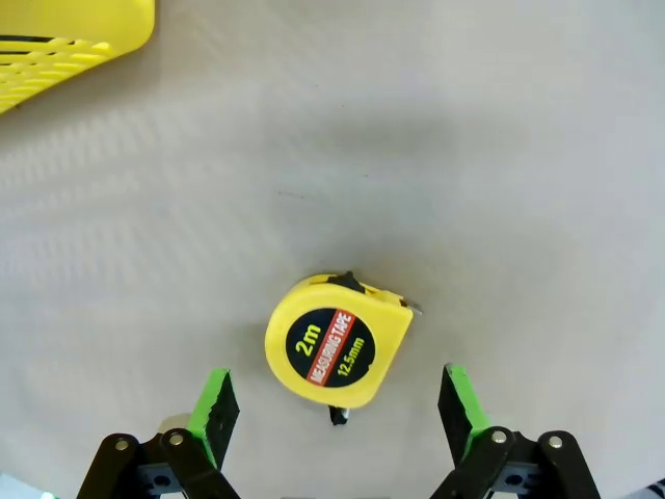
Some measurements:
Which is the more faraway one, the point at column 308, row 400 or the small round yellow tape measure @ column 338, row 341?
the point at column 308, row 400
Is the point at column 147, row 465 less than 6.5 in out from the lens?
yes
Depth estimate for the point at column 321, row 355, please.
approx. 6.4 in
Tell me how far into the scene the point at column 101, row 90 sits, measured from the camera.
approx. 6.2 in
